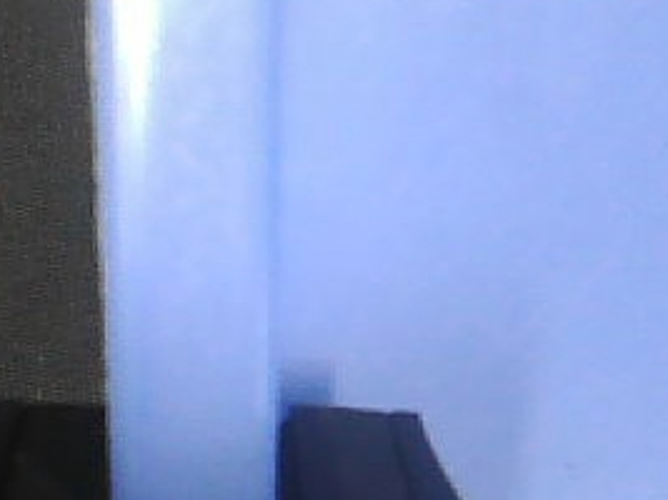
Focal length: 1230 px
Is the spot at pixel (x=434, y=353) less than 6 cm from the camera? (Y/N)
N

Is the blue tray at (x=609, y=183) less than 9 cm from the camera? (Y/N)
N

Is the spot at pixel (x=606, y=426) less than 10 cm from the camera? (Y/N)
N

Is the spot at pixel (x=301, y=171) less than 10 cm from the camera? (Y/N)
N

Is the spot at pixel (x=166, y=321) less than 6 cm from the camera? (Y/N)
N

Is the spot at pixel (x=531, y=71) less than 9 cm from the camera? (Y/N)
N

